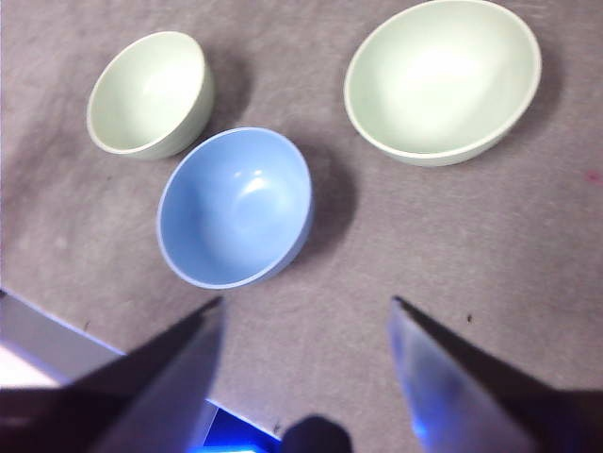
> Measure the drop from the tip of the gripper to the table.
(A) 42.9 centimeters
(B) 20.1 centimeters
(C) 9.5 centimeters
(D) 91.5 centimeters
B
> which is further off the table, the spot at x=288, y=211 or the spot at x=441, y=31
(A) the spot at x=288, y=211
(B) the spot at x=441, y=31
B
